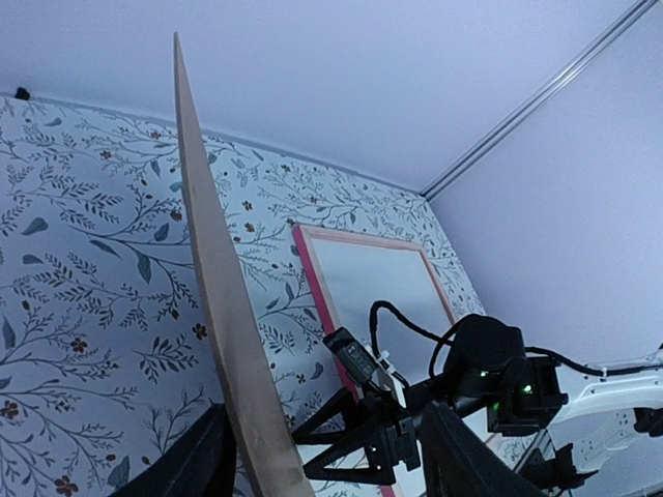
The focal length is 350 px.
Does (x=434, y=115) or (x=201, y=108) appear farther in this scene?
(x=434, y=115)

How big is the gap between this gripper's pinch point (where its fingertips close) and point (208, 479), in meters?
0.038

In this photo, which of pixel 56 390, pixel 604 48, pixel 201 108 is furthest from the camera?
pixel 604 48

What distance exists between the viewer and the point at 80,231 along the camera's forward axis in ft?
1.016

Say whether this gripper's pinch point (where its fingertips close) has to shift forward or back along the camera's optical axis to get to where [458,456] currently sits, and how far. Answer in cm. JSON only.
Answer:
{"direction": "back", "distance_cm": 2.8}

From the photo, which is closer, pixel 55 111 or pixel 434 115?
pixel 55 111

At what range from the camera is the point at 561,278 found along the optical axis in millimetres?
724

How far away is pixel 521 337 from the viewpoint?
284mm

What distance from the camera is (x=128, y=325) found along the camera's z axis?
0.297 metres

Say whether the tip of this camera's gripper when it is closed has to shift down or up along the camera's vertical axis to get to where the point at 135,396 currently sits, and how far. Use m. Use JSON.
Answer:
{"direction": "down", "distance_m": 0.085}

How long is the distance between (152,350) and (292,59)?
450 millimetres

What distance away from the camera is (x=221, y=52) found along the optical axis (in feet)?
1.446

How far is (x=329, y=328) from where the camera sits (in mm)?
449

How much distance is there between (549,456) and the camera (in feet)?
2.106

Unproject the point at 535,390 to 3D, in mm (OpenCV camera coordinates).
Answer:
(211, 151, 298)

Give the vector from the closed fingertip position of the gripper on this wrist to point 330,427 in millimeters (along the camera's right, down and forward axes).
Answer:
(3, 163, 281)

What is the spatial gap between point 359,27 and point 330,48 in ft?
0.189

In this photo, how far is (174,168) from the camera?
1.462 feet

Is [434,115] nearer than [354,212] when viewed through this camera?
No

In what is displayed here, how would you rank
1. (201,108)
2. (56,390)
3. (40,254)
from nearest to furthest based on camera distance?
(56,390), (40,254), (201,108)

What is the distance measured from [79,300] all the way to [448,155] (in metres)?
0.885

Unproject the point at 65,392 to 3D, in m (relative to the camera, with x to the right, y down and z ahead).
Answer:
(-0.222, 0.126, 0.223)

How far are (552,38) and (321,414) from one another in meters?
0.871

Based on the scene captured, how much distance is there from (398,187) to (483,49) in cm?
41.0

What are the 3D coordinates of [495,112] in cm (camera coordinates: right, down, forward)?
(42.6, -33.4, 78.9)

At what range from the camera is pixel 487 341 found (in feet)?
0.931

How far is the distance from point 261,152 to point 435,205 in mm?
603
